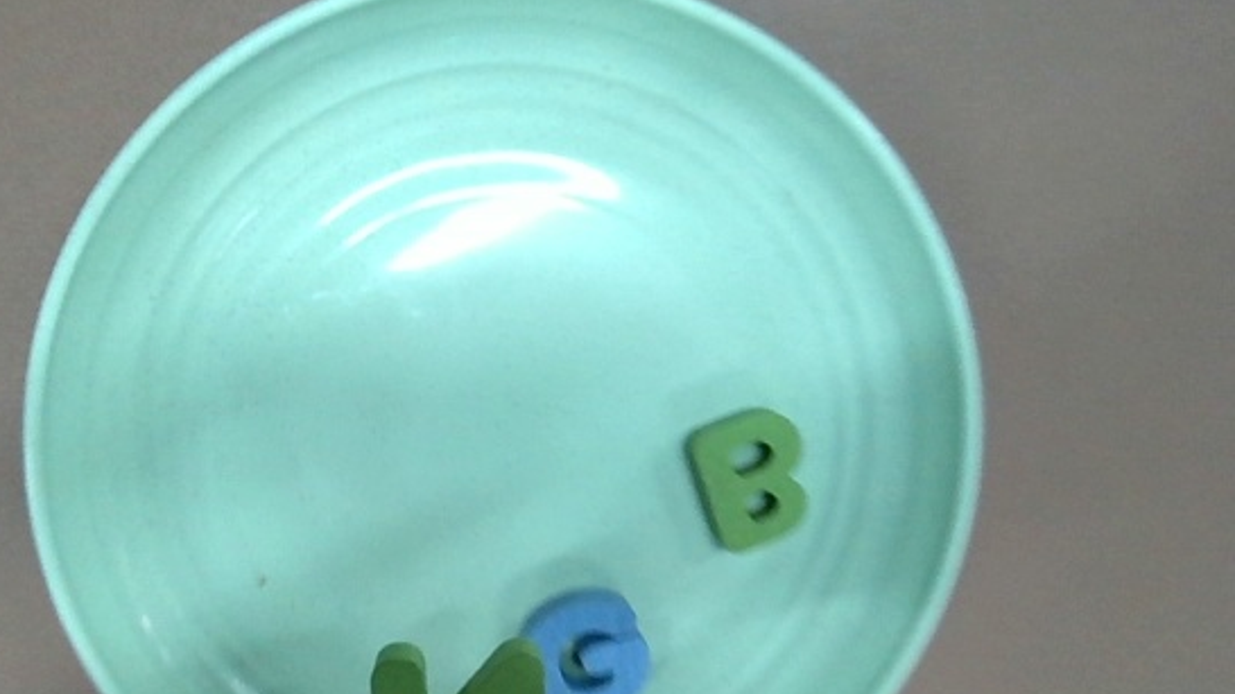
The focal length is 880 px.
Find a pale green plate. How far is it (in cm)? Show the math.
Position in the image: (238, 319)
Endpoints: (29, 370), (979, 433)
Span in pixels = √((979 − 29)² + (433 − 370)²) = 952 px
True span ≈ 19.6 cm
Distance from the camera = focal length × true span ÷ span in pixels = 880 × 19.6 ÷ 952 = 18.1 cm
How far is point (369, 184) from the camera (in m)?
0.189
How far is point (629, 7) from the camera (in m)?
0.170
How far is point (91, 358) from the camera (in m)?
0.180
